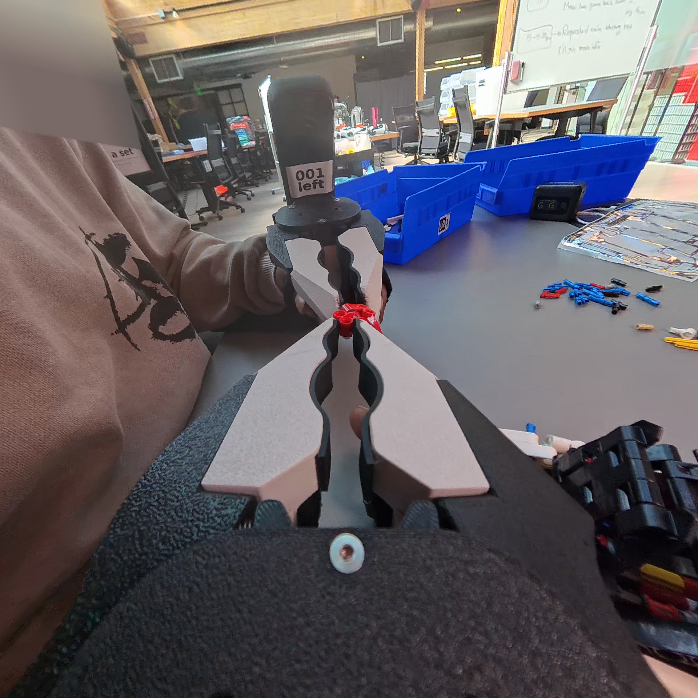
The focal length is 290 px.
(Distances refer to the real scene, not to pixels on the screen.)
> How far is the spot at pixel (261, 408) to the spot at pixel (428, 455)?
47 millimetres
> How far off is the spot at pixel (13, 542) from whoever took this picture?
155 millimetres
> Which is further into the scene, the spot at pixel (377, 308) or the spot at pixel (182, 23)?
the spot at pixel (182, 23)
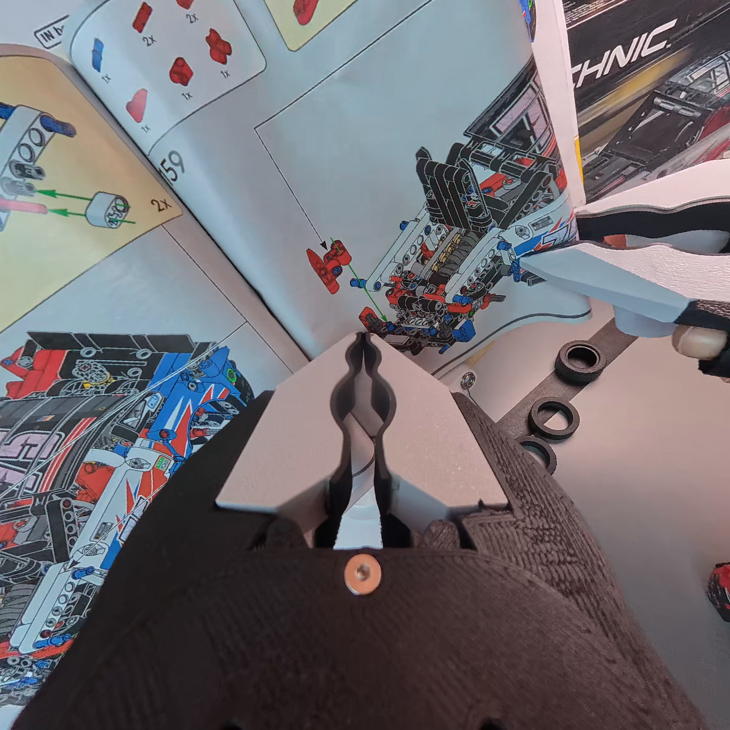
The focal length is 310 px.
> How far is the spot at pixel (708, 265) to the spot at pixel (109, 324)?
211 millimetres
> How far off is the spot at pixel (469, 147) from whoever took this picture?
124 millimetres
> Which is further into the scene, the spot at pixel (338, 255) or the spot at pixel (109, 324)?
the spot at pixel (338, 255)
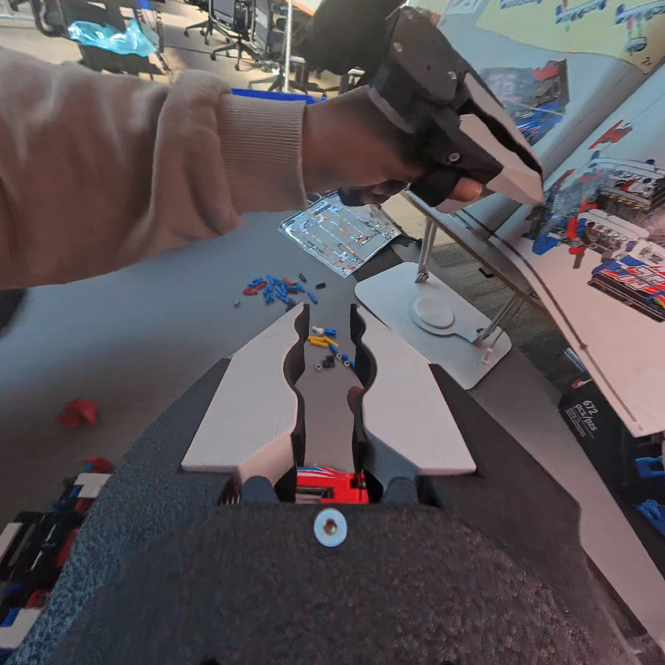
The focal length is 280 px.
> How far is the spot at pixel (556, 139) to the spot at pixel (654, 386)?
208 millimetres
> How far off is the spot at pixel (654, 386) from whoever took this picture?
204 millimetres
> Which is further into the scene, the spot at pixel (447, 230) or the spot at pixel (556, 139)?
the spot at pixel (447, 230)
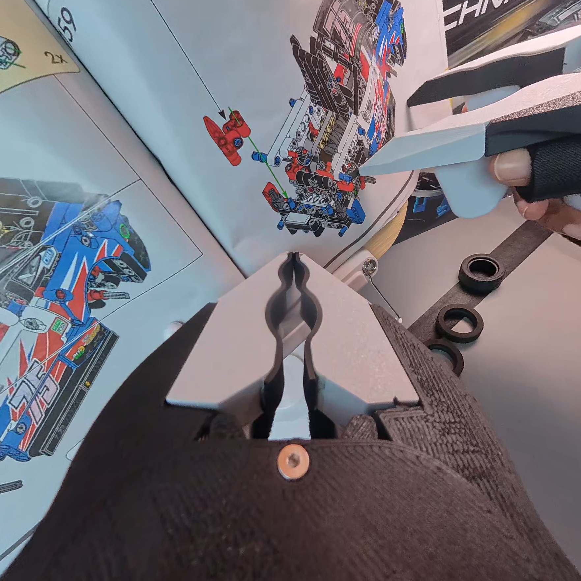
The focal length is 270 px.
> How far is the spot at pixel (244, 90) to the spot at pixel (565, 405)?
340 millimetres
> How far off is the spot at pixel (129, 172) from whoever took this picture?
106 millimetres
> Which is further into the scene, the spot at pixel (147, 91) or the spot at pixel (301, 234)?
the spot at pixel (301, 234)
